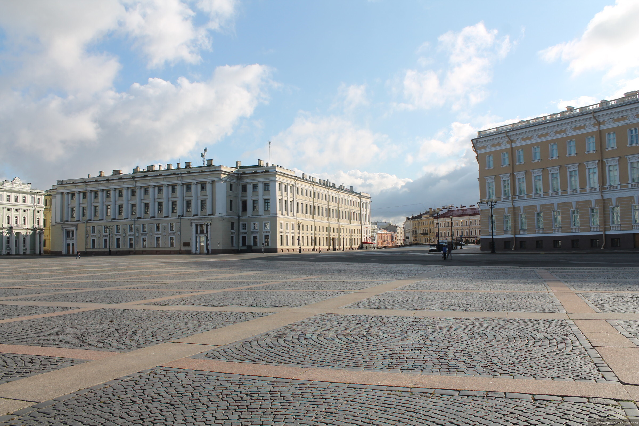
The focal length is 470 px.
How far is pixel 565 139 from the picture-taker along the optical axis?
50531mm

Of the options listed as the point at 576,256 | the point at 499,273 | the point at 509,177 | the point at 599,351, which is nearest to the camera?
the point at 599,351

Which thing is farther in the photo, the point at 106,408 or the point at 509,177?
the point at 509,177

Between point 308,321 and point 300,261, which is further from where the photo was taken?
point 300,261

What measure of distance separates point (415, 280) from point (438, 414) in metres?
14.5

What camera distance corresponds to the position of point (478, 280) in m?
18.0

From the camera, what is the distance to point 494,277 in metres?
19.5

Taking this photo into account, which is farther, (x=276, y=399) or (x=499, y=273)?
(x=499, y=273)

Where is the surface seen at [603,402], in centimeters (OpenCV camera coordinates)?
(276, 184, 455)

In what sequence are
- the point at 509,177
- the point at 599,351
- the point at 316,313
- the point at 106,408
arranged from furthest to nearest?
the point at 509,177, the point at 316,313, the point at 599,351, the point at 106,408

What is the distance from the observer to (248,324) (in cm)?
905

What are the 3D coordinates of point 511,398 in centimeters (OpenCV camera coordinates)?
(196, 189, 478)

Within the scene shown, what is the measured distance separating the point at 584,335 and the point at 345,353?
4051 mm

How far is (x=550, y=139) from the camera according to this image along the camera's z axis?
51.7 m

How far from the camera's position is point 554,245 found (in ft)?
169

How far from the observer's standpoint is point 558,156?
168ft

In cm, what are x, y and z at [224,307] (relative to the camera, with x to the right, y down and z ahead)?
(-233, 233, 1151)

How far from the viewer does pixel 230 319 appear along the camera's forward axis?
979 centimetres

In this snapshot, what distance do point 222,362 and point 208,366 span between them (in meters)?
0.22

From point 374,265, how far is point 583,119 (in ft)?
107

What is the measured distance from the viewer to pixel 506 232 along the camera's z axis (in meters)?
56.1

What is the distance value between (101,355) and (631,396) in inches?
260

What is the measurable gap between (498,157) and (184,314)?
53120 mm
